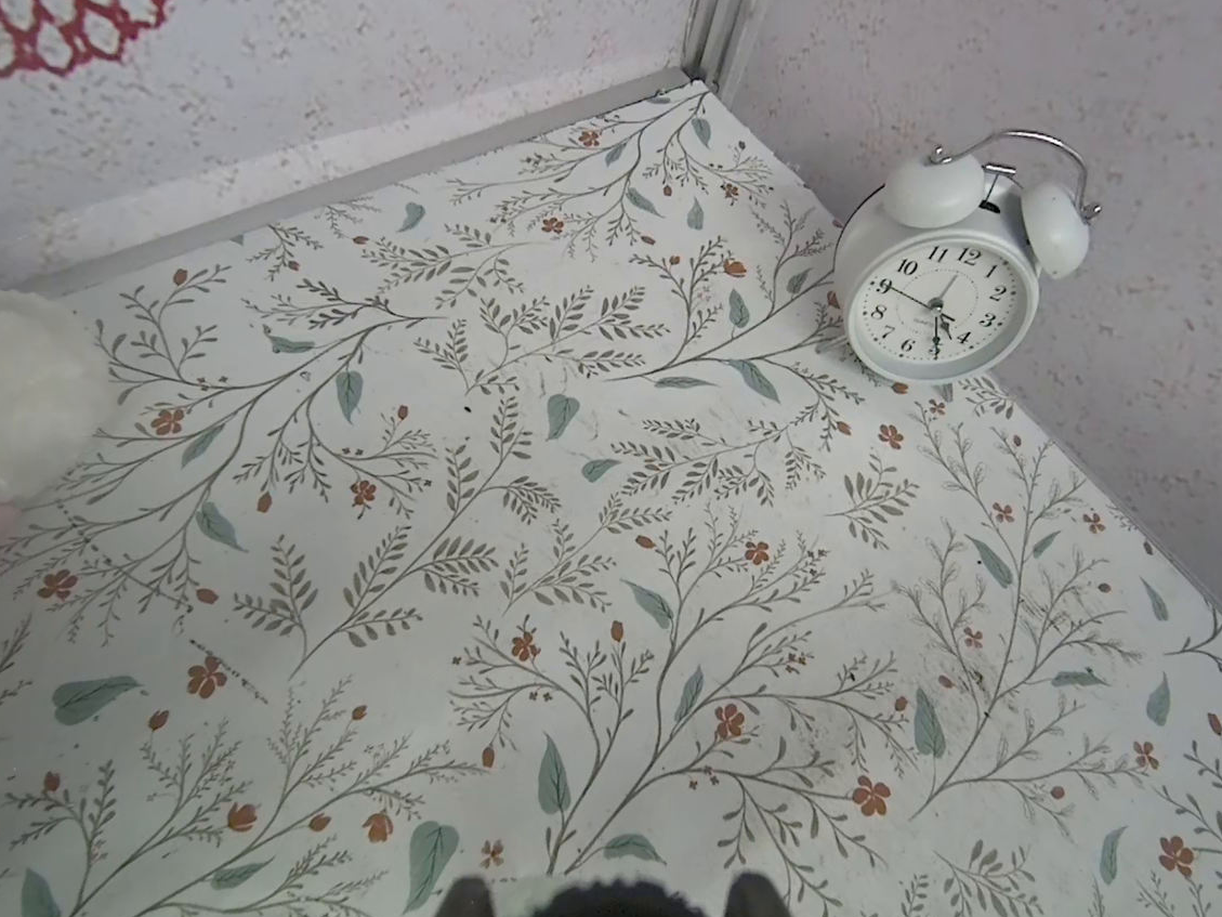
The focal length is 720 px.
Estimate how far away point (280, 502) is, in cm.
35.7
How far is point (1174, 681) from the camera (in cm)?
40.4
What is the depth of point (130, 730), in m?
0.301
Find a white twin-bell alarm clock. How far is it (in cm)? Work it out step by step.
Position in the image: (948, 248)
Endpoints: (881, 188), (1036, 310)
Apparent span = √((1036 − 881)² + (310 − 188)²) = 197 px
Real span ≈ 10.7 cm
Depth = focal length × real span / apparent span = 720 × 10.7 / 197 = 39.1 cm
